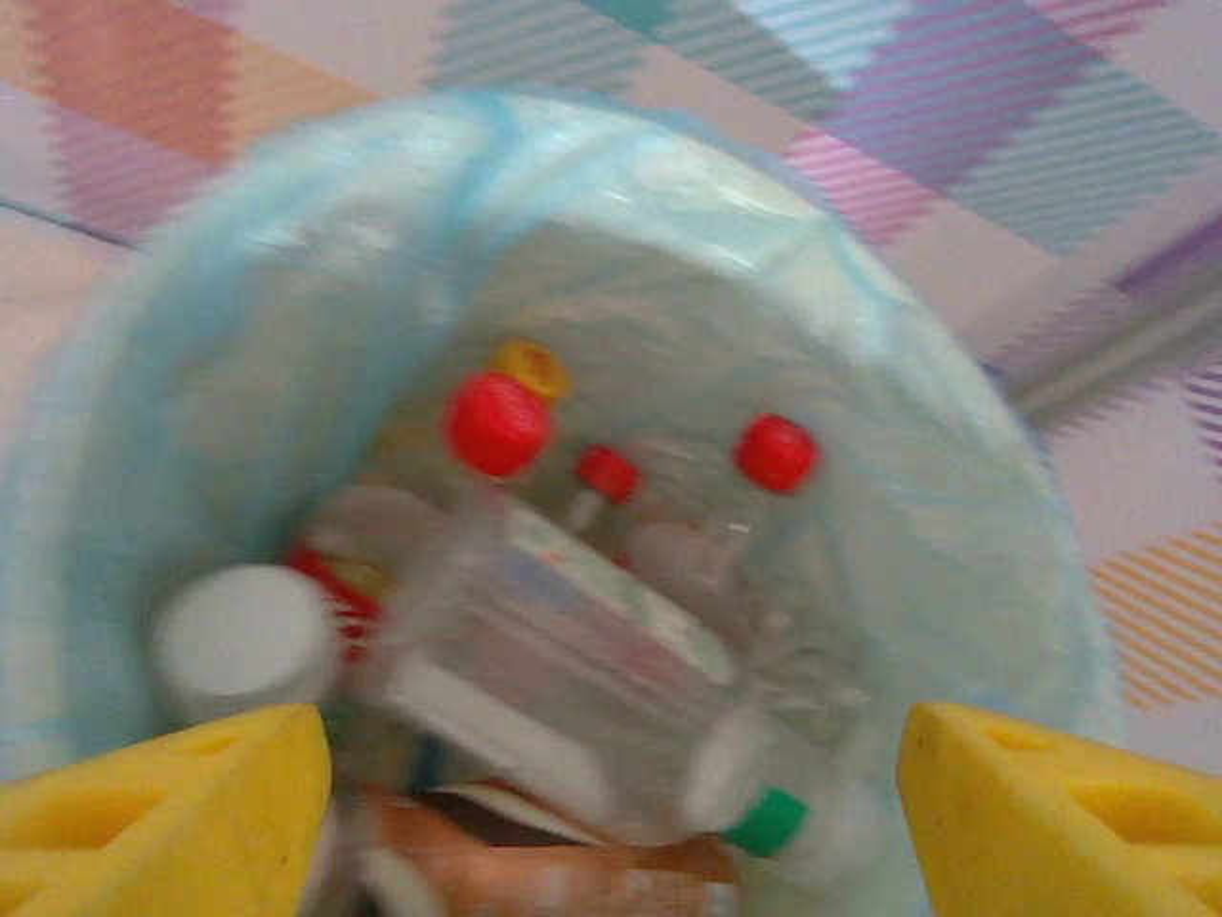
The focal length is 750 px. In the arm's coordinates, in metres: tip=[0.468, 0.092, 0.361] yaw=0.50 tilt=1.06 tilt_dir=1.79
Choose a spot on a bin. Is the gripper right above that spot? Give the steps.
Bin: at (382, 213)
Spot straight below the gripper: (393, 828)
Gap right in the picture ≈ -0.037 m
Gap up in the picture ≈ 0.137 m
Picture right, in the arm's axes = (cos(yaw), sin(yaw)) = (cos(0.50), sin(0.50)) = (0.878, 0.479)
Picture up, in the arm's axes = (-sin(yaw), cos(yaw)) = (-0.479, 0.878)
Move = gap right × picture right + gap up × picture up = -0.037 × (0.878, 0.479) + 0.137 × (-0.479, 0.878) = (-0.098, 0.103) m
Goal = tip + move = (0.468, 0.092) + (-0.098, 0.103) = (0.370, 0.195) m
Distance to move = √((-0.098)² + 0.103²) = 0.142 m
Lined up (within 0.02 m)? 0.142 ≥ 0.02, so no
